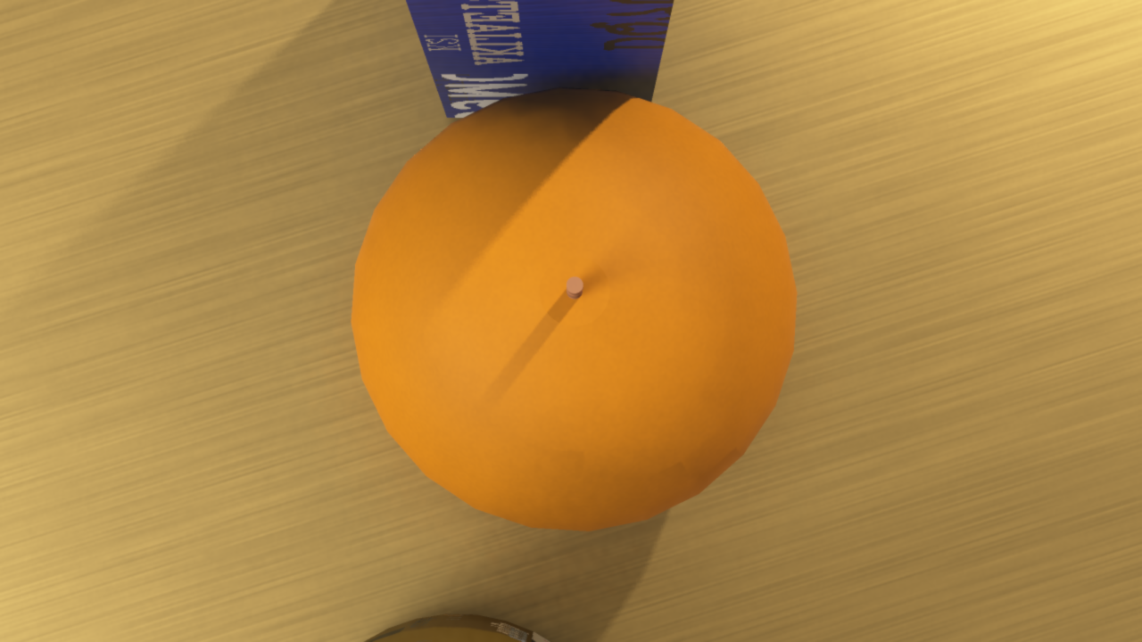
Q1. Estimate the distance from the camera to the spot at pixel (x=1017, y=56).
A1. 378 mm

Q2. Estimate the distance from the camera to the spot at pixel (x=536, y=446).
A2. 309 mm

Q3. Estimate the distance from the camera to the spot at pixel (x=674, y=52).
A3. 378 mm

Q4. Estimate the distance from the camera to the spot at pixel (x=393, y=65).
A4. 378 mm

